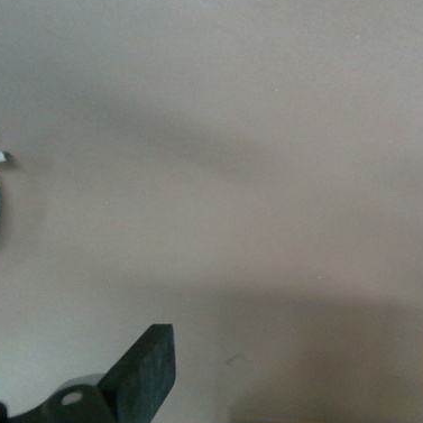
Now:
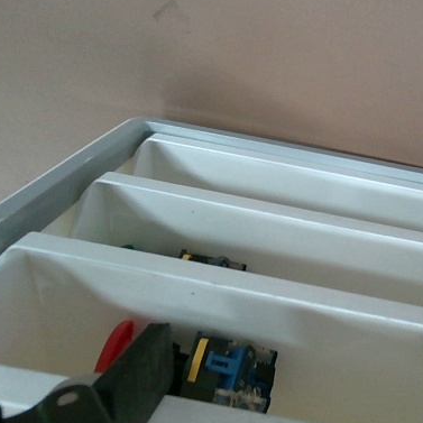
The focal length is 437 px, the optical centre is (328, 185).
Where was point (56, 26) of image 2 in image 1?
hidden
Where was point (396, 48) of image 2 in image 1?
[400, 367]
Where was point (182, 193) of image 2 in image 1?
out of view
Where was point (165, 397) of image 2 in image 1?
on the gripper
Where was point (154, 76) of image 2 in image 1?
[226, 398]
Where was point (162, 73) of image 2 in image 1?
[232, 396]
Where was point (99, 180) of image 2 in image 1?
out of view
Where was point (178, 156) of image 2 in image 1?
out of view
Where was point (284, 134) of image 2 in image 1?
out of view
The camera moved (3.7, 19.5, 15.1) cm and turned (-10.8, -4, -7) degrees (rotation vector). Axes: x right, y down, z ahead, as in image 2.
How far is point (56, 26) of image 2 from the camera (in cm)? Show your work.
Match in image 1: hidden, so can't triangulate
Depth by eye ≈ 30.7 cm
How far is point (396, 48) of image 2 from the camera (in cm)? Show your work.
Match in image 1: (400, 367)
Lens distortion: small
Without the rotation = (400, 367) rotated by (10.8, 4, 7) degrees = (410, 287)
Disparity in y = 287 - 48 = 239 px
Pixels from centre = 287 - 185 = 102 px
Depth = (focal length · move down - pixels from centre · move ahead) / disparity = (437 · 19.5 - 102 · 15.1) / 239 = (8521.5 - 1540.2) / 239 = 6981.3 / 239 = 29.2 cm
